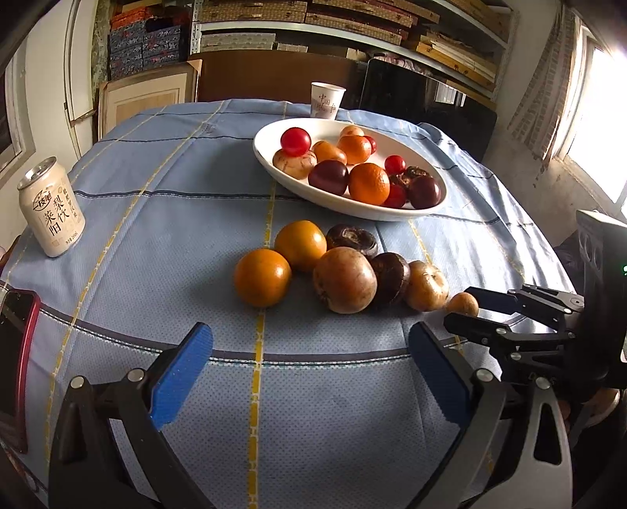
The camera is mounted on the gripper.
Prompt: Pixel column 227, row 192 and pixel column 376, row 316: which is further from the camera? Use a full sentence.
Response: In terms of distance to the camera, between pixel column 227, row 192 and pixel column 376, row 316 the larger belongs to pixel column 227, row 192.

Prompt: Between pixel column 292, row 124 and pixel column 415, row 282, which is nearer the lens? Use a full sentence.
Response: Looking at pixel column 415, row 282 and pixel column 292, row 124, what sits nearer the lens is pixel column 415, row 282.

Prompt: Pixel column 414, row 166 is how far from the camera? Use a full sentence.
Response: Pixel column 414, row 166 is at a depth of 32.7 cm.

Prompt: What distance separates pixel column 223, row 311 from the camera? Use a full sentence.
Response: The distance from the camera to pixel column 223, row 311 is 15.3 cm.

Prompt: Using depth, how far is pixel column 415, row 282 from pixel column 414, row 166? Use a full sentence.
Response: The vector from pixel column 415, row 282 to pixel column 414, row 166 has a length of 24.3 cm.

